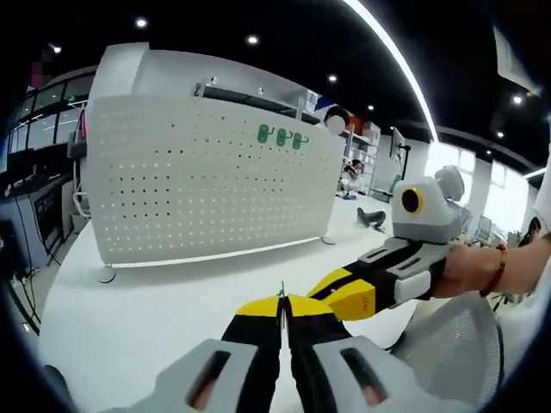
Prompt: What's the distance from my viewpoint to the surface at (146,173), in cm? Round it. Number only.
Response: 28

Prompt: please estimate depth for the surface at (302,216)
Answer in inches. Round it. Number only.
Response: 22

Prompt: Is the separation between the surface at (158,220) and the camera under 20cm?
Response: No.

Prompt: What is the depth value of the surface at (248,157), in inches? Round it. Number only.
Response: 16

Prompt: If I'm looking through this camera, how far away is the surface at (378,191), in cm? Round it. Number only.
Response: 210

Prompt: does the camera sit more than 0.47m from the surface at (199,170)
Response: No.

